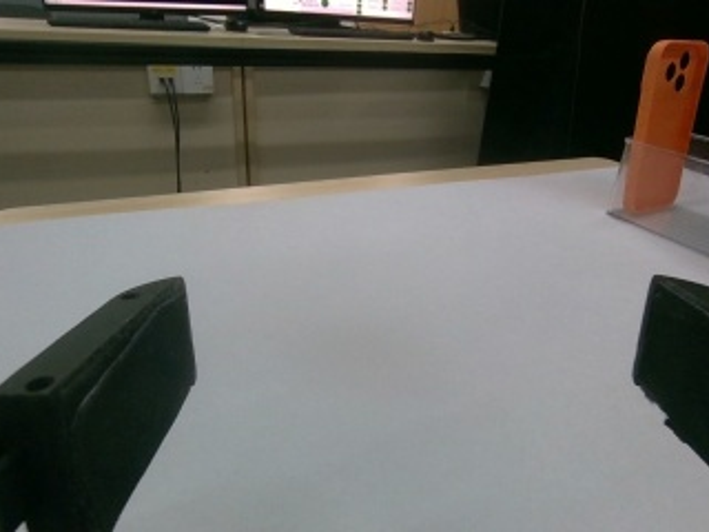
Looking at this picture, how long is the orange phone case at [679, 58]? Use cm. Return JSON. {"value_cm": 15.0}
